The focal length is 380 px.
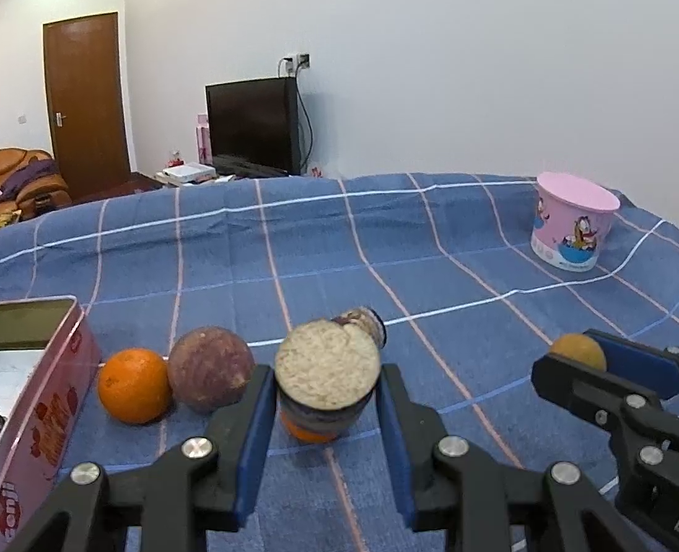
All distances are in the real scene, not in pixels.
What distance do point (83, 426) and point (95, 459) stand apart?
1.14 inches

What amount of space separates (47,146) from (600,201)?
4.34 metres

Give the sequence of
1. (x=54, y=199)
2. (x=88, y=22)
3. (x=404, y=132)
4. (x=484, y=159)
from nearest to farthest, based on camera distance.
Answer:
1. (x=484, y=159)
2. (x=404, y=132)
3. (x=54, y=199)
4. (x=88, y=22)

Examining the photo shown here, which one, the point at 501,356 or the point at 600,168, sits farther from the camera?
the point at 600,168

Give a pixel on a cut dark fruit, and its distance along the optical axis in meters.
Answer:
(327, 376), 0.110 meters

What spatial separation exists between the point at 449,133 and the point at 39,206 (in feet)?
9.68

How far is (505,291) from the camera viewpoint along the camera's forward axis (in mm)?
315

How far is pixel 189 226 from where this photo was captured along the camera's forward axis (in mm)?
354

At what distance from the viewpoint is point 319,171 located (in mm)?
1566

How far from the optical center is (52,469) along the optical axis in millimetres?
140

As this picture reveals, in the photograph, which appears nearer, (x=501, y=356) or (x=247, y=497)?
(x=247, y=497)

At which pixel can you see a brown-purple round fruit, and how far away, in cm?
[211,368], 18.1 cm

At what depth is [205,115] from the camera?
2079mm

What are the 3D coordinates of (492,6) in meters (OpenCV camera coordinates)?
(0.470, -0.811, 0.863)

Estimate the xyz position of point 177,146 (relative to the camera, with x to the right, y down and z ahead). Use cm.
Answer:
(-130.9, -105.6, 275.6)

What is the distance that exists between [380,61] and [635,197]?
98.5 centimetres

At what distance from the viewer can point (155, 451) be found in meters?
0.17

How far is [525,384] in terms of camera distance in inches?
8.45

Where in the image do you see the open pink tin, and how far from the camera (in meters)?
(45, 414), 0.148 meters

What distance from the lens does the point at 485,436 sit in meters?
0.18
